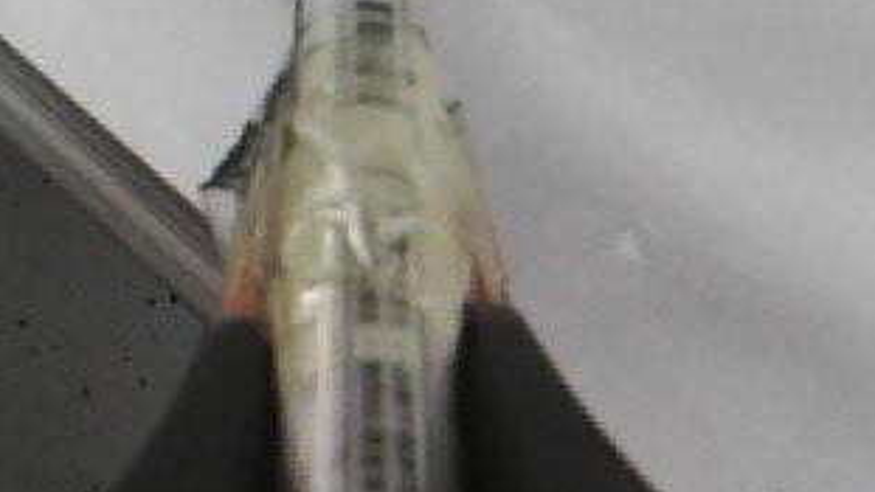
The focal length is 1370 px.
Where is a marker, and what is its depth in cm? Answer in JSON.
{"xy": [361, 246], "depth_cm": 10.7}
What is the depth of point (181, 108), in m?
0.245
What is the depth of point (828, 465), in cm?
19.5
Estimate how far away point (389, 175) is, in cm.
11.4
